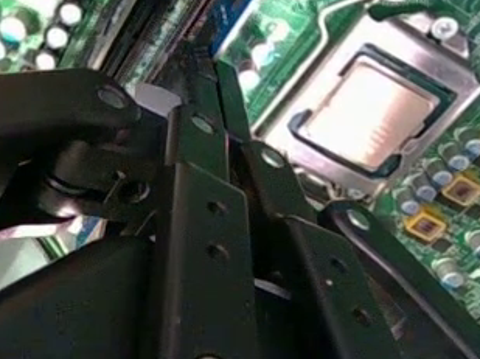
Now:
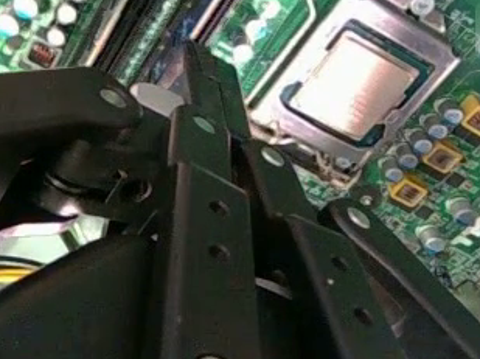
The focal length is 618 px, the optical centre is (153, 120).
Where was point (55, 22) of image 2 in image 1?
[44, 45]
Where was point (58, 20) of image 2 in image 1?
[47, 44]
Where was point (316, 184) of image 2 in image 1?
hidden
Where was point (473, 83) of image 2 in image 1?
out of view
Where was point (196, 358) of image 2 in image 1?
on the gripper
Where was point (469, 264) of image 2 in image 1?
out of view
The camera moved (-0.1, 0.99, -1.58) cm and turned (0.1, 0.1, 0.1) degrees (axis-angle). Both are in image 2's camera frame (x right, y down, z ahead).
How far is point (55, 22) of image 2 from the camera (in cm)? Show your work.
In image 1: (44, 45)
Lens distortion: small
With the camera's turn undone = (44, 45) rotated by (-0.1, -0.1, -0.1) degrees = (43, 46)
Shift in y = 46 - 22 = 24 px
Pixels from centre = 46 - 120 = -74 px
Depth = (focal length * move down - pixels from centre * move ahead) / shift = (618 * 0.99 - (-74) * (-1.58)) / 24 = (611.82 - 116.92) / 24 = 494.9 / 24 = 20.6 cm
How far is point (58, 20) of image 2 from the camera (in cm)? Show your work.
In image 1: (47, 44)
Lens distortion: small
With the camera's turn undone = (47, 44) rotated by (-0.1, -0.1, -0.1) degrees = (46, 45)
Shift in y = 45 - 20 = 25 px
Pixels from centre = 45 - 120 = -75 px
Depth = (focal length * move down - pixels from centre * move ahead) / shift = (618 * 0.99 - (-75) * (-1.58)) / 25 = (611.82 - 118.5) / 25 = 493.32 / 25 = 19.7 cm
